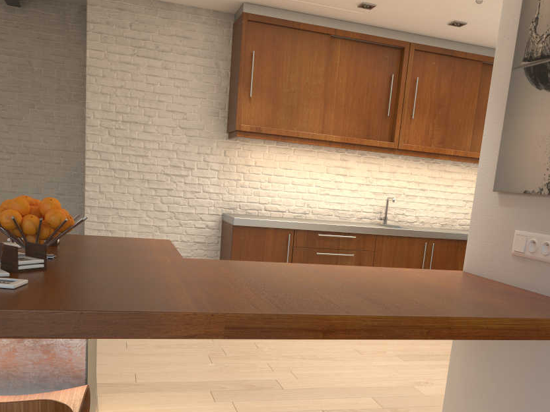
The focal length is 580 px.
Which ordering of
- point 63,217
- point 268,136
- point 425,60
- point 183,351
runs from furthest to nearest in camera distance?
point 425,60 > point 268,136 > point 183,351 > point 63,217

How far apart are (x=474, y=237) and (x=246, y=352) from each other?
2098 millimetres

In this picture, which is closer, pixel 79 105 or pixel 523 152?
pixel 523 152

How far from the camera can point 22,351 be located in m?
1.69

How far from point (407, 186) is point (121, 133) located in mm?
3073

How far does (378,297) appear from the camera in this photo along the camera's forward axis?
6.23 feet

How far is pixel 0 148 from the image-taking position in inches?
271

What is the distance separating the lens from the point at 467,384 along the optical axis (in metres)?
2.66

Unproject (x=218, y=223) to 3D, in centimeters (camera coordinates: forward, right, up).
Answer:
(600, -58, -18)

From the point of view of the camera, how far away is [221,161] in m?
5.98

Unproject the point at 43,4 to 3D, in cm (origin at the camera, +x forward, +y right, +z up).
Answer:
(695, -255, 218)

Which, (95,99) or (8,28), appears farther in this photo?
(8,28)

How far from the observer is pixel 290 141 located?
18.7ft

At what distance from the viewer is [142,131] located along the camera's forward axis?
227 inches

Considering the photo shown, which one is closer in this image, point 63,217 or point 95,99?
point 63,217

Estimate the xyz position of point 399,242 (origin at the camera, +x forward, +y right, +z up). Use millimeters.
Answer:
(5890, 1281, -370)

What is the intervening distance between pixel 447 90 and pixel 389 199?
1258 millimetres

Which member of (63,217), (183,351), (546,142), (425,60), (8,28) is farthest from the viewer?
(8,28)

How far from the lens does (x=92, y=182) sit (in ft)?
18.6

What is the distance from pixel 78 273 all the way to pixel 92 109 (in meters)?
4.04

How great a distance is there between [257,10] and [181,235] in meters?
2.21

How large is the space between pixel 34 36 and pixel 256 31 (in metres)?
2.87

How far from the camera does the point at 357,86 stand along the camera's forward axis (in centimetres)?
590
